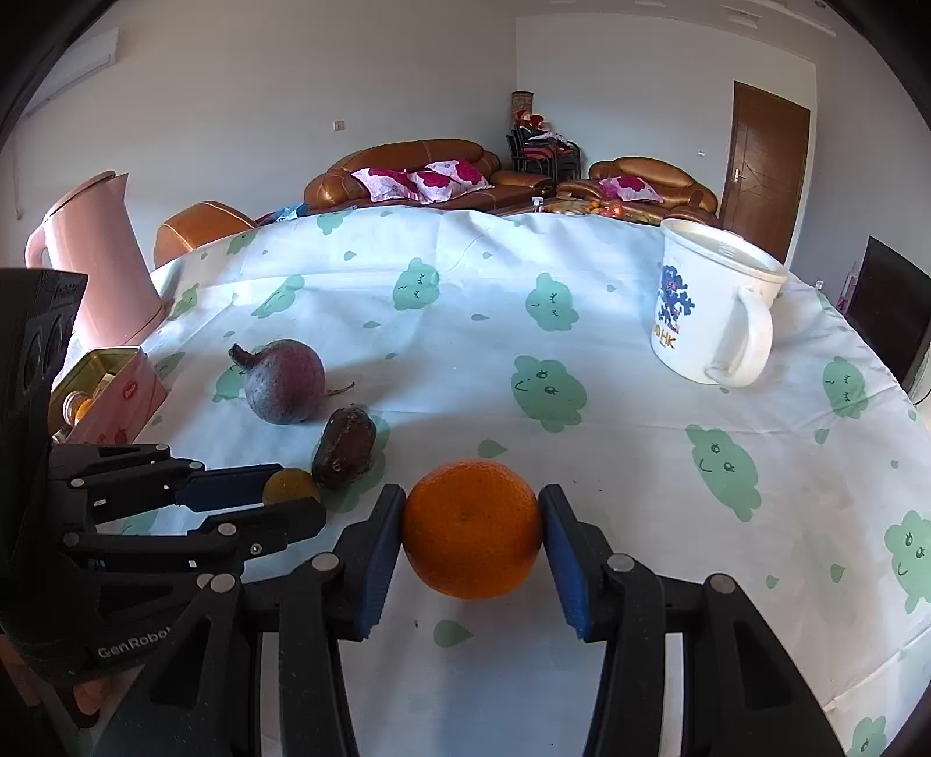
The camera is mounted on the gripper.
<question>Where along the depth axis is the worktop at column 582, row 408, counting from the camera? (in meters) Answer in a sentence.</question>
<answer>The worktop at column 582, row 408 has a depth from the camera of 0.200 meters.</answer>
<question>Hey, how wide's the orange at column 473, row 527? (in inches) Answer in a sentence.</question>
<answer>For the orange at column 473, row 527, the width is 1.7 inches.</answer>
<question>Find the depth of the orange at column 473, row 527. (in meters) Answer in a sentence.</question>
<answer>The orange at column 473, row 527 has a depth from the camera of 0.099 meters.</answer>
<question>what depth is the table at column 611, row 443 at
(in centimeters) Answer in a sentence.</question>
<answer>The table at column 611, row 443 has a depth from the camera of 18.0 centimeters.</answer>
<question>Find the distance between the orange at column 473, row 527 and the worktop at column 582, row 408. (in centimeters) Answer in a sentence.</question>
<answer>The distance from the orange at column 473, row 527 to the worktop at column 582, row 408 is 12.4 centimeters.</answer>
